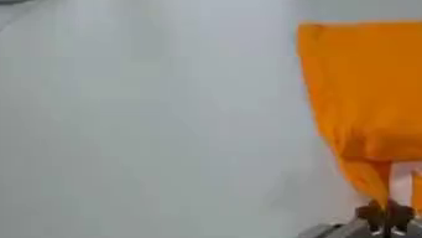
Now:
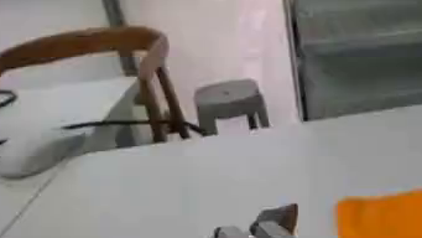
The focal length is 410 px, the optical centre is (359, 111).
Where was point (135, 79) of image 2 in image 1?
out of view
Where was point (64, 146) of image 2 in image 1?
out of view
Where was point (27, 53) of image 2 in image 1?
out of view
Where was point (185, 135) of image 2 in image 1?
hidden
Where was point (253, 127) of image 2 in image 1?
hidden
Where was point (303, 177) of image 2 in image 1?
[278, 20]
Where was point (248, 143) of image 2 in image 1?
out of view
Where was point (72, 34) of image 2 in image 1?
out of view
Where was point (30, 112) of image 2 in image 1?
out of view
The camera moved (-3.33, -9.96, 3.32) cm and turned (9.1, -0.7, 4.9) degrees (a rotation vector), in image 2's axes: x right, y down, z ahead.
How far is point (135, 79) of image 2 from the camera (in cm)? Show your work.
In image 1: out of view, so can't triangulate
Depth by eye: about 85.1 cm
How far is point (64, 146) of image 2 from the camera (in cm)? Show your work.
In image 1: out of view, so can't triangulate
Depth by eye: about 56.1 cm
